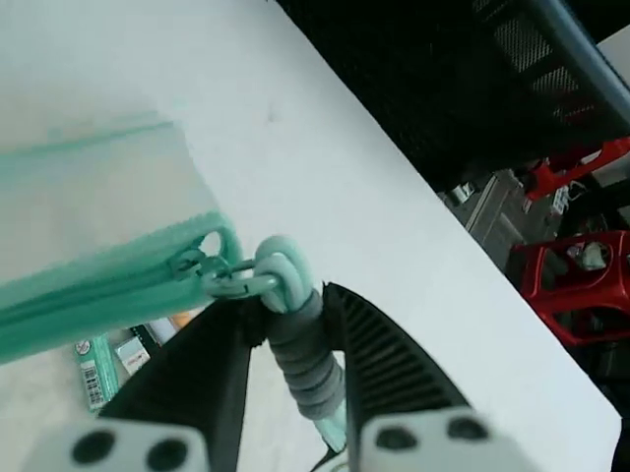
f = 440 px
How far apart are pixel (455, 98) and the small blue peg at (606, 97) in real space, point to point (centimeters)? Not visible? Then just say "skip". skip
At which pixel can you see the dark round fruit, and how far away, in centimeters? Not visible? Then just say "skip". skip
Say the depth of the pouch at (99, 226). Measure in centimeters. Not visible? Then just say "skip". 32.3
Looking at this photo, is pixel (410, 382) or pixel (307, 172) farther from where the picture was taken? pixel (307, 172)
